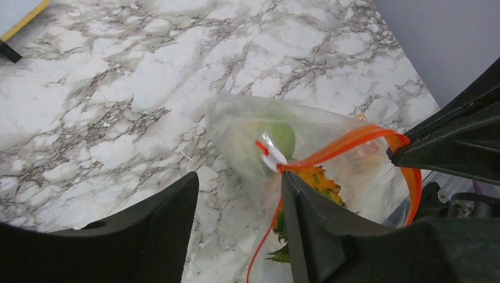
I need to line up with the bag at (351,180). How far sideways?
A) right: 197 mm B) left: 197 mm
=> A
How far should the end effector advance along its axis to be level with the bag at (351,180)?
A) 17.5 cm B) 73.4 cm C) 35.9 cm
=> A
